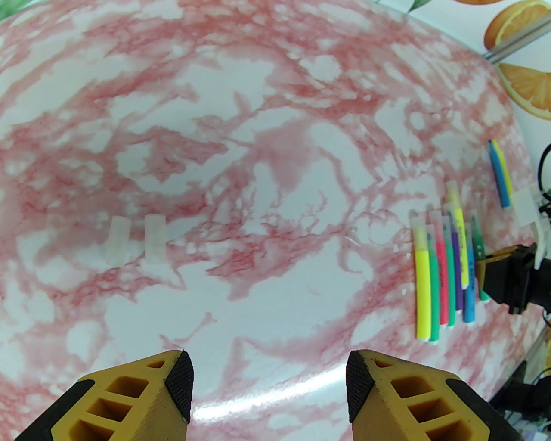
Operator: Measured from the blue pen at (469, 305), is the yellow pen at (452, 184) up or down in the camera frame?
Robot: up
Operator: Should the robot shift its gripper right or left to close the space between the gripper and the yellow pen at (452, 184)?
Robot: right
Operator: Tell me if the fingertips are on the left or right side of the blue pen at (469, 305) as seen in the image.
Robot: left
